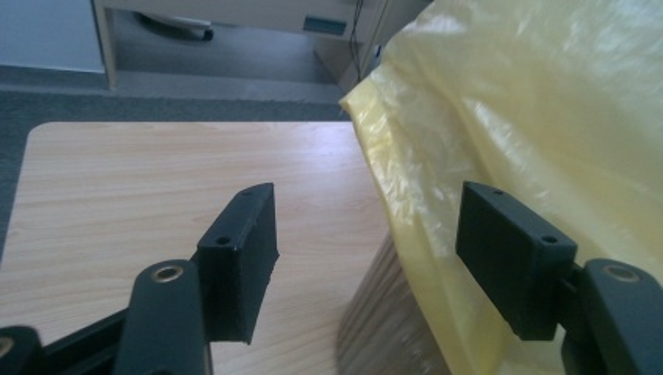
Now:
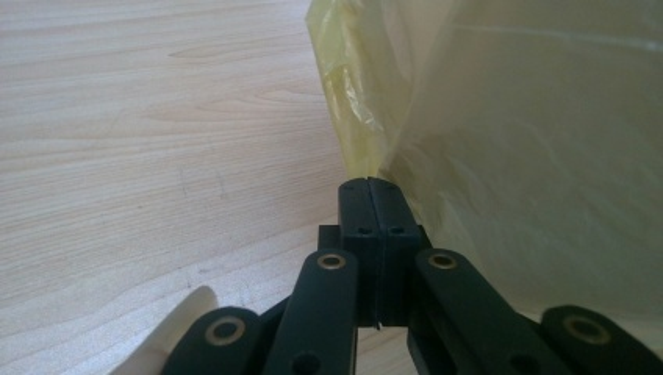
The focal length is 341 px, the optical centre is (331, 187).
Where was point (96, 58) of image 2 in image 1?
[144, 220]
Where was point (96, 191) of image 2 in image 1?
hidden
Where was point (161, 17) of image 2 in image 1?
[188, 191]
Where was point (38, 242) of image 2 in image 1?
hidden
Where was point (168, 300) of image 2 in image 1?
out of view
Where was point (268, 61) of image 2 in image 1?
hidden
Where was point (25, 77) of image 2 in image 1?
[98, 232]
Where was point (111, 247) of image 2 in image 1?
hidden
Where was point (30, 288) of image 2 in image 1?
out of view
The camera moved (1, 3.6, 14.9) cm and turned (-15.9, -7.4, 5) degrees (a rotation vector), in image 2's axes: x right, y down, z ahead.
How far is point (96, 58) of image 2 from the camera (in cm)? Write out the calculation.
Match in image 1: (144, 220)
Lens distortion: small
With the camera's turn undone = (144, 220) rotated by (15.9, 7.4, -5) degrees = (196, 139)
Disparity in x = 196 − 96 = 100 px
Pixels from centre = 196 − 331 = -135 px
Depth = (focal length × move right − pixels from centre × move ahead) / disparity = (341 × 1 − (-135) × 14.9) / 100 = (341 − (-2011.5)) / 100 = 2352.5 / 100 = 23.5 cm
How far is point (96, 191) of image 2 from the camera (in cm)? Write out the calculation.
Match in image 1: hidden, so can't triangulate
Estimated depth ≈ 18.8 cm
